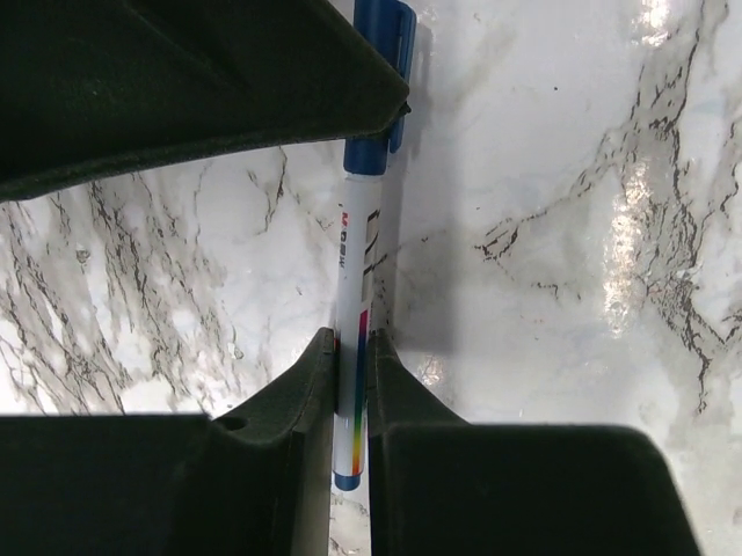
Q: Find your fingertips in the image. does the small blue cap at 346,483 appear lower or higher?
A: The small blue cap at 346,483 is lower in the image.
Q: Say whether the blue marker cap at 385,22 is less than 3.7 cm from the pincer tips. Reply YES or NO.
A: NO.
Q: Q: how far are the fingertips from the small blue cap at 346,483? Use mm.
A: The fingertips are 48 mm from the small blue cap at 346,483.
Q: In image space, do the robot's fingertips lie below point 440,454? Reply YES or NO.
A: NO.
